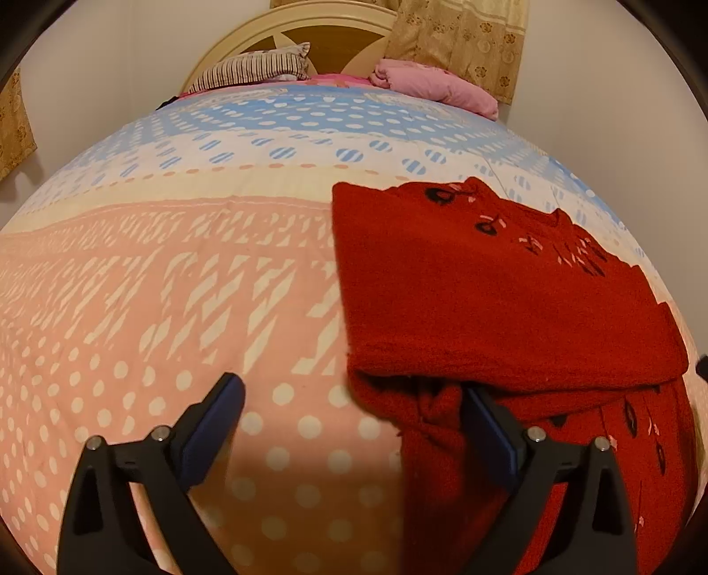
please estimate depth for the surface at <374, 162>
About 266 millimeters.

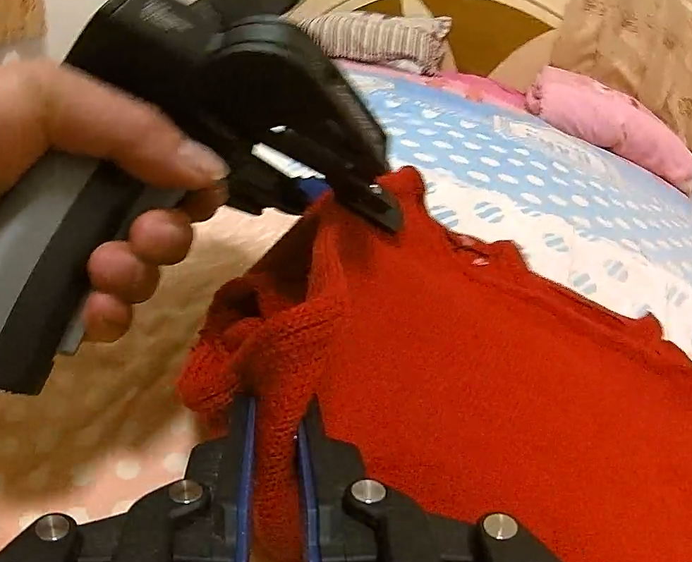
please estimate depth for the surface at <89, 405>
About 157 millimeters.

